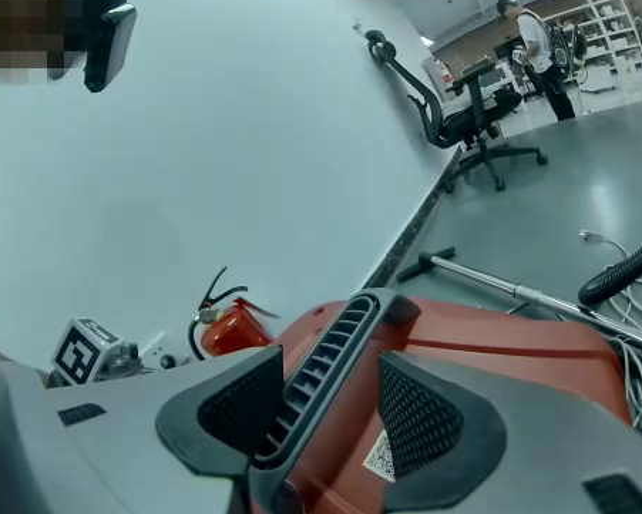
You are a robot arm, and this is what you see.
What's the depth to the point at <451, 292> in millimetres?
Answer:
634
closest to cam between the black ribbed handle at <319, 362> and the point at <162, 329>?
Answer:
black ribbed handle at <319, 362>
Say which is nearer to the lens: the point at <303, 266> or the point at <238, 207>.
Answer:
point at <238, 207>
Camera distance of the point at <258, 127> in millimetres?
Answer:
600
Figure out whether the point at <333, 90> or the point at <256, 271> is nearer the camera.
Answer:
point at <256, 271>
